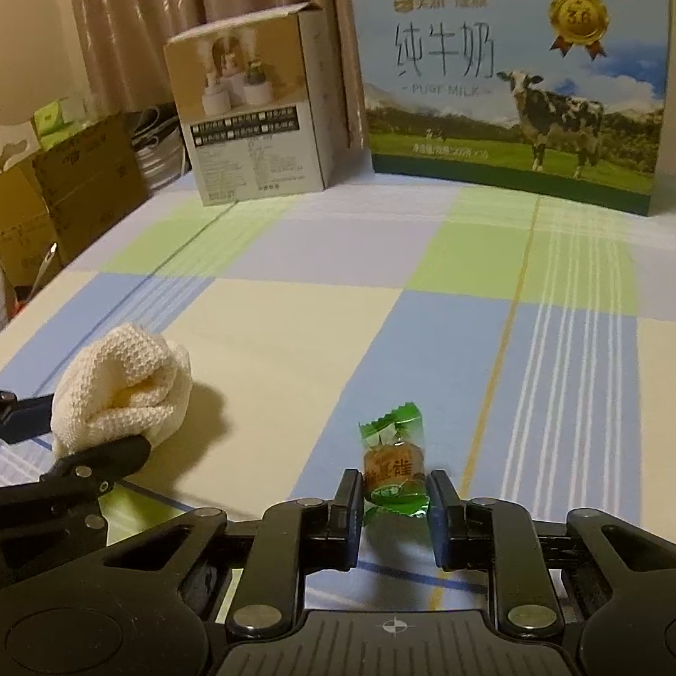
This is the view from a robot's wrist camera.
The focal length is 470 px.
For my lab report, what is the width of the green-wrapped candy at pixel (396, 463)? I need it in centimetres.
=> About 2.0 cm across.
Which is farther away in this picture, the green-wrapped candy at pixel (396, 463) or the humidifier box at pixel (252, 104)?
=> My answer is the humidifier box.
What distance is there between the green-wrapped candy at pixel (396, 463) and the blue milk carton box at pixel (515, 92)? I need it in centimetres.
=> They're about 33.8 cm apart.
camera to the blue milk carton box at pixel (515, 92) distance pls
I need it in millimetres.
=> 334 mm from the camera.
